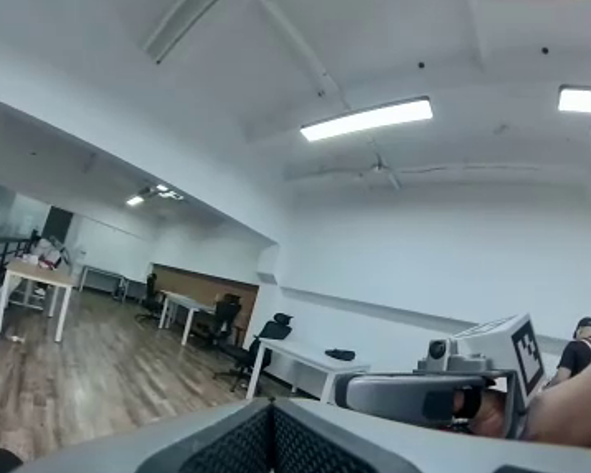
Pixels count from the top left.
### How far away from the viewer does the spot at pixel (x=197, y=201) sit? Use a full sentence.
Measured from the camera, the spot at pixel (x=197, y=201) is 280.1 centimeters away.

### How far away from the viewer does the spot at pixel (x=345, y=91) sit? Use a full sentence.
Measured from the camera, the spot at pixel (x=345, y=91) is 232.3 centimeters away.

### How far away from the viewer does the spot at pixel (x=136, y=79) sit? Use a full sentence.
Measured from the camera, the spot at pixel (x=136, y=79) is 217.4 centimeters away.

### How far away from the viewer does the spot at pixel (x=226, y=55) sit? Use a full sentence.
Measured from the camera, the spot at pixel (x=226, y=55) is 223.1 centimeters away.

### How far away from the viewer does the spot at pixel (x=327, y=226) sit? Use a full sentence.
Measured from the camera, the spot at pixel (x=327, y=226) is 357.6 centimeters away.

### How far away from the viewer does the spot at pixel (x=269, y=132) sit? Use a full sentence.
Measured from the camera, the spot at pixel (x=269, y=132) is 310.1 centimeters away.

